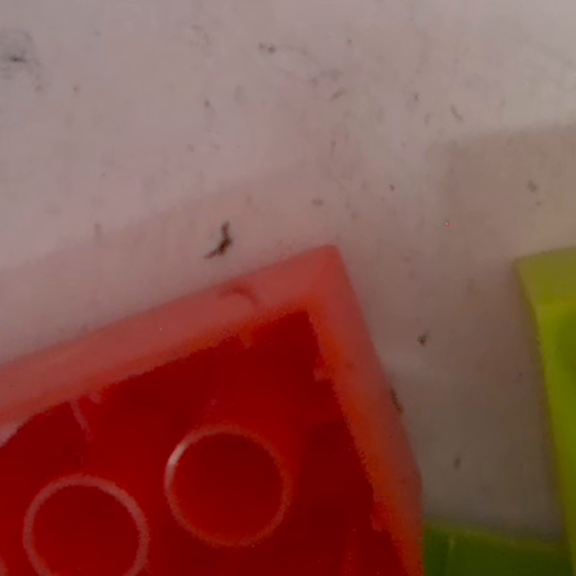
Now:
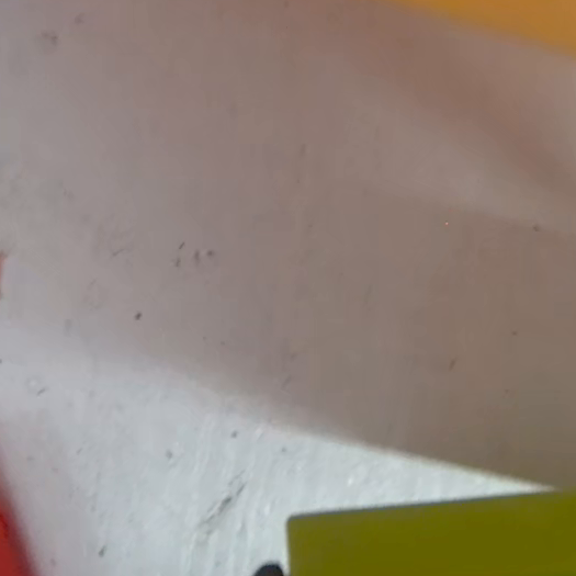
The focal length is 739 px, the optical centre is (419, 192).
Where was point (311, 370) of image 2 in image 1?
out of view
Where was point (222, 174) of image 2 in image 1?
out of view
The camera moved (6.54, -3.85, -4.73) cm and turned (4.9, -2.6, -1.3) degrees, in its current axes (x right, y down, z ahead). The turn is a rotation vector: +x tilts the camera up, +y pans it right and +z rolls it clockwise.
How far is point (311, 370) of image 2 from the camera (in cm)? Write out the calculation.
Same point in image 1: out of view, so can't triangulate
Depth by eye ≈ 13.6 cm
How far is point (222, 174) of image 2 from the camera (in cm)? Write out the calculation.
Same point in image 1: out of view, so can't triangulate
Depth by eye ≈ 13.3 cm
